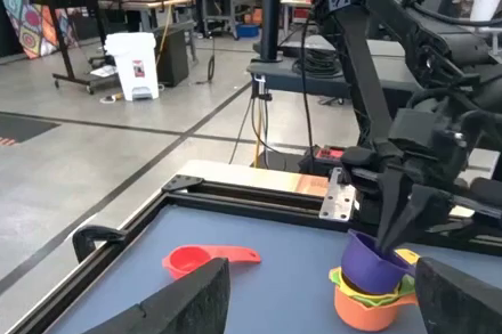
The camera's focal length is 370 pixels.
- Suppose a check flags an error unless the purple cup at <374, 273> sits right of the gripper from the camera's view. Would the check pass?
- yes
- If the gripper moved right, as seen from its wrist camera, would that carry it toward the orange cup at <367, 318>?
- yes
